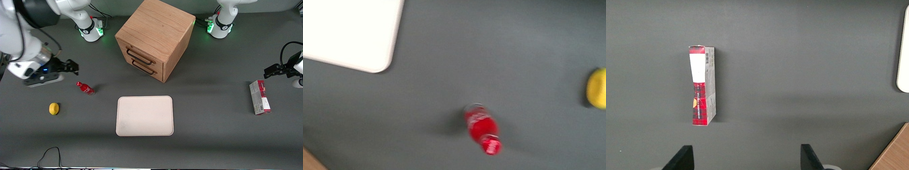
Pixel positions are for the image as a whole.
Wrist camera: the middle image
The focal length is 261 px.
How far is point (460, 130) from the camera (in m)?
0.591
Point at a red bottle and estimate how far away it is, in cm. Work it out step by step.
Position in the image: (481, 127)
Edges: (473, 138), (495, 121)
Span in pixels = sqrt((495 - 473)**2 + (138 - 121)**2) = 28 px
Actual span ~ 5.2 cm
Distance from the camera = focal length * actual span / span in pixels = 261 * 5.2 / 28 = 48.5 cm
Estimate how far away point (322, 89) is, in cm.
57.4
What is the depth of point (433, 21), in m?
0.551
